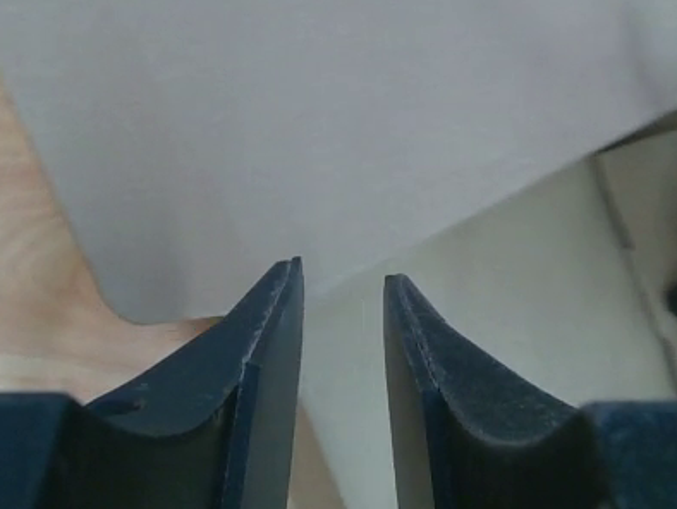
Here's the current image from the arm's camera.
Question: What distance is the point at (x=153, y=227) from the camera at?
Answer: 10.2 inches.

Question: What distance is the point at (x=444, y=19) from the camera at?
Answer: 12.4 inches.

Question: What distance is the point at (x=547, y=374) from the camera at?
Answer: 14.1 inches.

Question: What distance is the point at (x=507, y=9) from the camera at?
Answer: 12.9 inches.

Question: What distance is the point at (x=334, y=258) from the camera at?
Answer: 10.6 inches.

